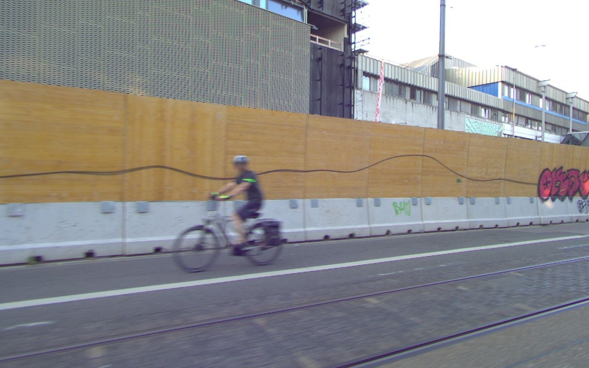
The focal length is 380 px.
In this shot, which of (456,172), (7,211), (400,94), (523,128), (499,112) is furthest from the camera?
(523,128)

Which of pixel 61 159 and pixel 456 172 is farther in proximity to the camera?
pixel 456 172

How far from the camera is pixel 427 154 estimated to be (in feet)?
37.6

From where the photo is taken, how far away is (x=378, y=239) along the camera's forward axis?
9.40 metres

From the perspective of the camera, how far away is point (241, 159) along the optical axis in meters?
8.67

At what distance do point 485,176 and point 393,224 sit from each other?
14.4 ft

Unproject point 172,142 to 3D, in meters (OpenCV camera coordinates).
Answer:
(-2.47, -0.82, 7.91)

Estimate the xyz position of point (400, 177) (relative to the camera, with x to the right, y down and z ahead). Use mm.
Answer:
(3086, -181, 10974)

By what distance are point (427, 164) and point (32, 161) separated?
970cm

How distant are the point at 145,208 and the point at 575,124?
3181 inches

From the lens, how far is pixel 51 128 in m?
6.95

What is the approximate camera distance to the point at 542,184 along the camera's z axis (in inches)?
565

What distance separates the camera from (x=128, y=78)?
852 inches

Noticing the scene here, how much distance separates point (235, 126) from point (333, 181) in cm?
293

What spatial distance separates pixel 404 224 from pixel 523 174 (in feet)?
20.4

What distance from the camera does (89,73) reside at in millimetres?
20497

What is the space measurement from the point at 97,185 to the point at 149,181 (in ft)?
2.98

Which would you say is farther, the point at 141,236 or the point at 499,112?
the point at 499,112

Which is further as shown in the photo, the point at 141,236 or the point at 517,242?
the point at 517,242

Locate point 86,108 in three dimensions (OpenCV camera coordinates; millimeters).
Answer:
(-3803, -1344, 7162)

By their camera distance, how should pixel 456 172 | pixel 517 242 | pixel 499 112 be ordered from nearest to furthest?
pixel 517 242
pixel 456 172
pixel 499 112

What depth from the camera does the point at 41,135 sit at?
688cm

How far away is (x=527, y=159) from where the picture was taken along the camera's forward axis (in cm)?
1379
